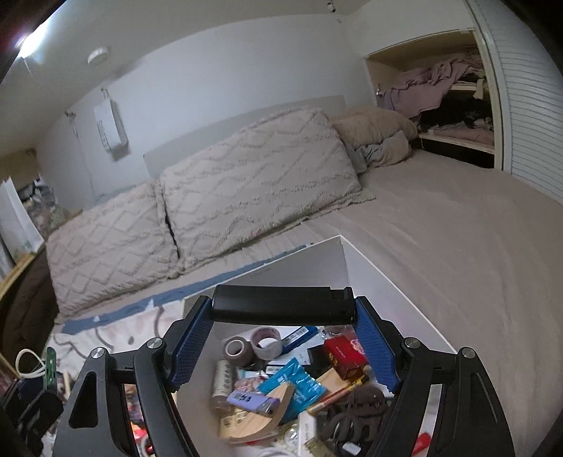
Of point [312, 417] and point [213, 101], the more distant from the viewpoint is point [213, 101].
Measured from the camera, point [226, 301] is 4.3 inches away.
From the camera, point [321, 67] is more distant than point [177, 330] by 33.2 inches.
